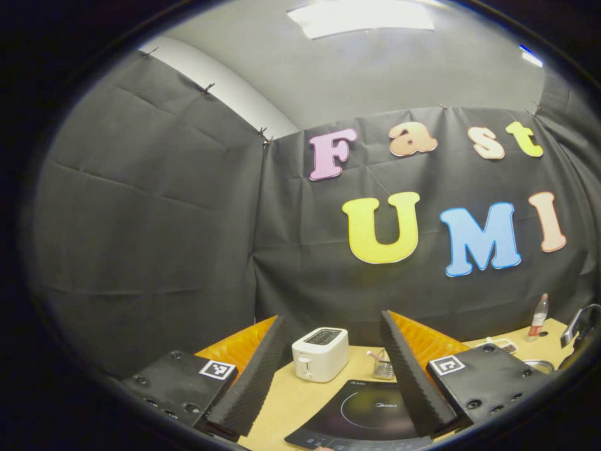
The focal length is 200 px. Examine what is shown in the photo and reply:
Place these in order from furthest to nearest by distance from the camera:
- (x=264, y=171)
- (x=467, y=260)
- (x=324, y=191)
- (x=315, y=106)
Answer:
1. (x=315, y=106)
2. (x=264, y=171)
3. (x=324, y=191)
4. (x=467, y=260)

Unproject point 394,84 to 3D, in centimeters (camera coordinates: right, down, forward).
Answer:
(103.5, -195.1, 162.1)

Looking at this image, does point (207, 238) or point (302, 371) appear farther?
point (207, 238)

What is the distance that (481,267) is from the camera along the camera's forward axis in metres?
0.560

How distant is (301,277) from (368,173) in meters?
0.681

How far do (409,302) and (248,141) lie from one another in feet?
4.561

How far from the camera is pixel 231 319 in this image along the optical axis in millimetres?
800

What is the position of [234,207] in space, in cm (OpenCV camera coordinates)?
(-35.1, -10.6, 101.4)

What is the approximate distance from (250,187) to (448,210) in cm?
106.0

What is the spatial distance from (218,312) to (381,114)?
152.5 cm

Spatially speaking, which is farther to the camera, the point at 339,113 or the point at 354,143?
the point at 339,113

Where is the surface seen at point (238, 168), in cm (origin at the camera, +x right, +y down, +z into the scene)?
(-37.0, -37.1, 108.8)

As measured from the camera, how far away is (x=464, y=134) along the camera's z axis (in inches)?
27.23

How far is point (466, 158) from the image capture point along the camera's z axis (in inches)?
26.81

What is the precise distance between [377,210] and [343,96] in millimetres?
2155

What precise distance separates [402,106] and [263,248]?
2.614 metres

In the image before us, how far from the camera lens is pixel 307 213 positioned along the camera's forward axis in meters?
1.038

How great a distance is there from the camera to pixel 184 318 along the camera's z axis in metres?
0.619

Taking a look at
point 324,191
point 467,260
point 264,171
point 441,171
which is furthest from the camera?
point 264,171

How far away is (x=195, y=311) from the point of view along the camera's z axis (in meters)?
0.672

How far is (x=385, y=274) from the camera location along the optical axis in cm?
77.5

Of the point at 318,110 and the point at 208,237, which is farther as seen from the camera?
the point at 318,110

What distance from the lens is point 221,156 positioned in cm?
98.3
